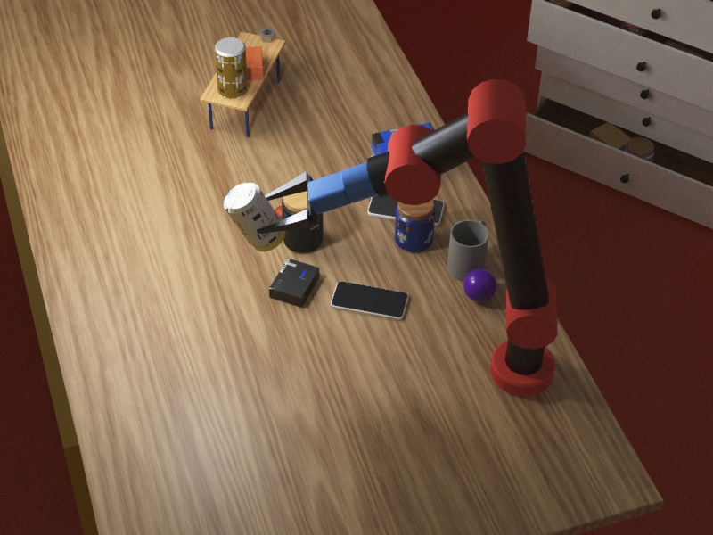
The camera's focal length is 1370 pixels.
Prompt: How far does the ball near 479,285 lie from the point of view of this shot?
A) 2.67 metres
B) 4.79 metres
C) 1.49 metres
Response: A

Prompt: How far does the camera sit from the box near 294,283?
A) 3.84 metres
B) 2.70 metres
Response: B

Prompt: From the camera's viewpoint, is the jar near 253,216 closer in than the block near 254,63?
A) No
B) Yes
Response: B

